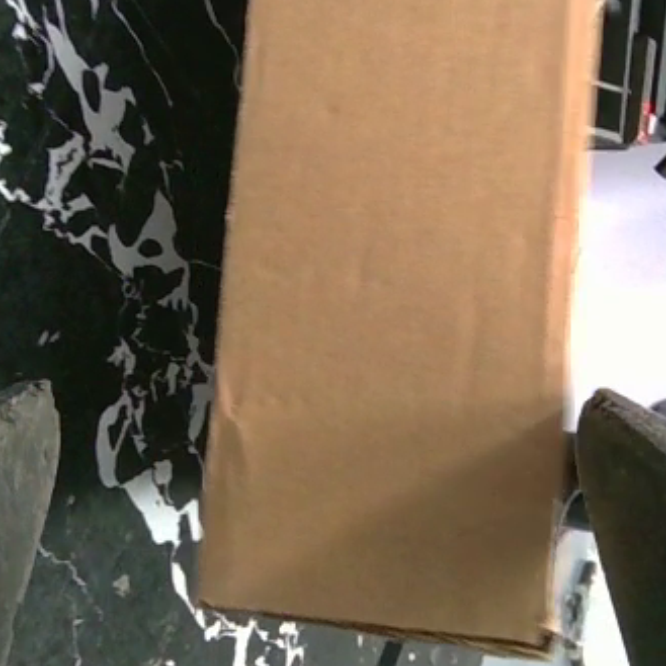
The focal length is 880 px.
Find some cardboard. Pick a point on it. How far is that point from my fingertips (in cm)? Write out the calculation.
Where the fingertips would meet: pixel (314, 400), depth: about 14.9 cm
Cardboard: pixel (383, 490), depth: about 15.0 cm
Ahead = object depth - fingertip depth = 15.0 - 14.9 = 0.1 cm
Right of the fingertips: about 1.2 cm
Down from the fingertips: about 1.6 cm
Straight-line distance = sqrt(ahead^2 + right^2 + down^2) = sqrt(0.1^2 + 1.2^2 + 1.6^2) = 2.0 cm
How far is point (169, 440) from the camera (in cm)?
23.4
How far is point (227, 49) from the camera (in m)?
0.254
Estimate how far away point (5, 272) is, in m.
0.179
